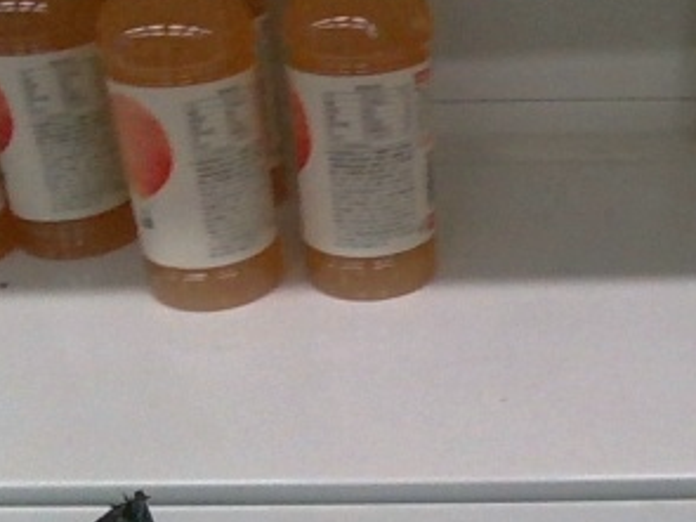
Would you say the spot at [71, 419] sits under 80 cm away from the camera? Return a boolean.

True

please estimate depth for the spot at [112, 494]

It's about 34.2 cm away.

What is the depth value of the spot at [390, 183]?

It's 41.7 cm away.

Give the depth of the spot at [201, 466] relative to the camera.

I'd say 34.7 cm.

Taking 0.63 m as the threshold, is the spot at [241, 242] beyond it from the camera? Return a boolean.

False

